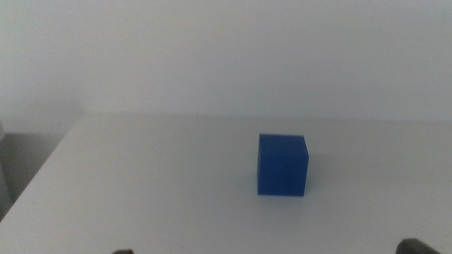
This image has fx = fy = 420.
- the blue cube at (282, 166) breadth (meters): 0.052
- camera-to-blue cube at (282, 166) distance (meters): 0.440
